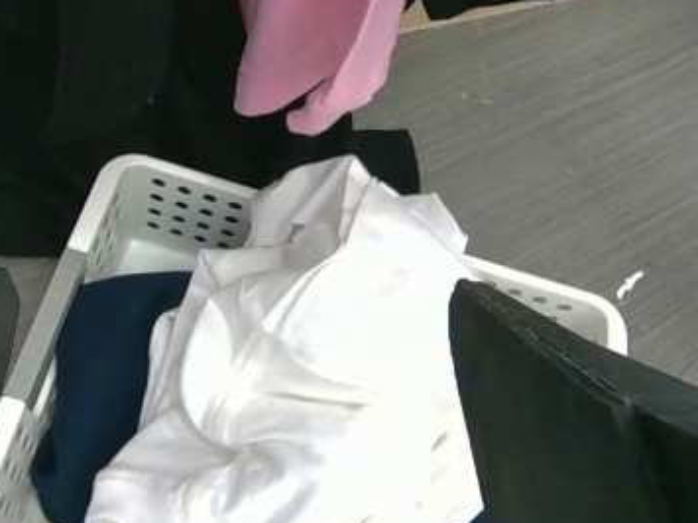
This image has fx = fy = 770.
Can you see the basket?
yes

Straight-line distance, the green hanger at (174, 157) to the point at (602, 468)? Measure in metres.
no green hanger in this image

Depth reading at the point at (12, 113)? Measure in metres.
0.416 m

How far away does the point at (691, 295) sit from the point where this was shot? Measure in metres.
0.572 m

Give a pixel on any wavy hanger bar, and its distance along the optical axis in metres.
not in frame

